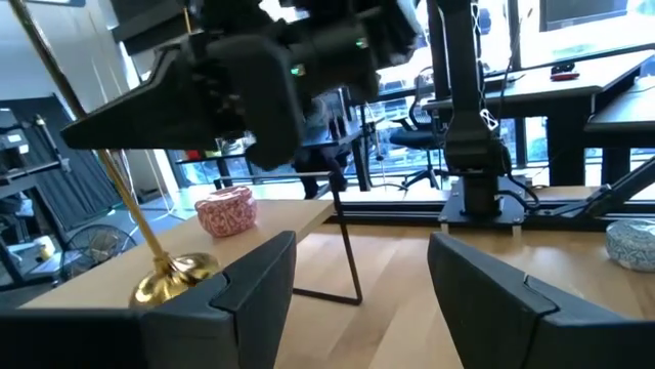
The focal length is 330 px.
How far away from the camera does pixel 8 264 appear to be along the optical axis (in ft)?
8.62

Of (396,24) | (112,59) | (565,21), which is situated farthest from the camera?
(112,59)

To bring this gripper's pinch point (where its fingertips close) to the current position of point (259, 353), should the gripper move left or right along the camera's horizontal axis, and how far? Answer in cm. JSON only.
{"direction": "left", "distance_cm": 2.6}

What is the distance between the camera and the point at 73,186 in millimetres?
3450

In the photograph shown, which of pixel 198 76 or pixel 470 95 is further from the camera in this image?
pixel 470 95

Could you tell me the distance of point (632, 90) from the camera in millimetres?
912

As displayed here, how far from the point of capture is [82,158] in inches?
141.55

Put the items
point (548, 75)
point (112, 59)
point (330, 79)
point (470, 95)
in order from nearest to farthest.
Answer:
point (330, 79), point (470, 95), point (548, 75), point (112, 59)

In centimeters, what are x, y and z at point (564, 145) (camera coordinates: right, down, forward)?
(55.3, -10.1, 77.7)

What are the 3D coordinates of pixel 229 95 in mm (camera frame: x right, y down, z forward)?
(-55, -50, 182)

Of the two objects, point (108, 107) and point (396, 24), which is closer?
point (108, 107)

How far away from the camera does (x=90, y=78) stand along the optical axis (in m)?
4.00

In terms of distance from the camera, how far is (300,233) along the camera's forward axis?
0.34 meters

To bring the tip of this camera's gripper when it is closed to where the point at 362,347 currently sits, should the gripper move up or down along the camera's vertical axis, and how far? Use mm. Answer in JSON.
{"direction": "down", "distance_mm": 157}

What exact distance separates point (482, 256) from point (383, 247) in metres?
0.49

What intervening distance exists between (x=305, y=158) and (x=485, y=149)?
6.939ft

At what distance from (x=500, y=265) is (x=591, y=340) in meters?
0.03

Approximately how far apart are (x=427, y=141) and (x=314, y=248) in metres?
2.46

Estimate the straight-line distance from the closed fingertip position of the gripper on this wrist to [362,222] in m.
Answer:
0.57

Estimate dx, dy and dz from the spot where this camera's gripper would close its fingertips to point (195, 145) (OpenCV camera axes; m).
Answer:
(-0.090, -0.044, 0.086)

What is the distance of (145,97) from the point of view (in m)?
0.18

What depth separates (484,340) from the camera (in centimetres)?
7.3

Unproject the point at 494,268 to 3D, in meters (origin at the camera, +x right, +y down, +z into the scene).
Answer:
(0.038, 0.019, 0.077)

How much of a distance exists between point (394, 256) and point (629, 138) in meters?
0.58

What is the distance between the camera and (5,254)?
2.62 metres

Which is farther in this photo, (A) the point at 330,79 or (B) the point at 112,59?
(B) the point at 112,59

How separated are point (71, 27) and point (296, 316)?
16.304 feet
